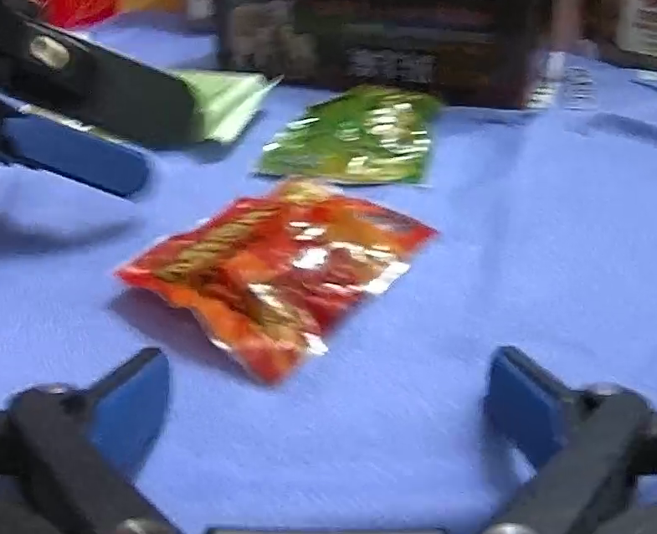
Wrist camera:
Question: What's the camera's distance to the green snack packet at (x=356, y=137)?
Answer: That's 27.7 centimeters.

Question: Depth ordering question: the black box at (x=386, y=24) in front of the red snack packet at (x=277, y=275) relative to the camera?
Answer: no

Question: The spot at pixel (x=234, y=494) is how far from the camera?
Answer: 13.8 centimeters.

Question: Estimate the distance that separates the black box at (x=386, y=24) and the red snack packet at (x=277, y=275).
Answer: Estimated: 19.6 centimeters.

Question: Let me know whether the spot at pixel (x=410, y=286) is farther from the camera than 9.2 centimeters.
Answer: yes

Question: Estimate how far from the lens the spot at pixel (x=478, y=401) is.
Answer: I'd say 15.8 centimeters.

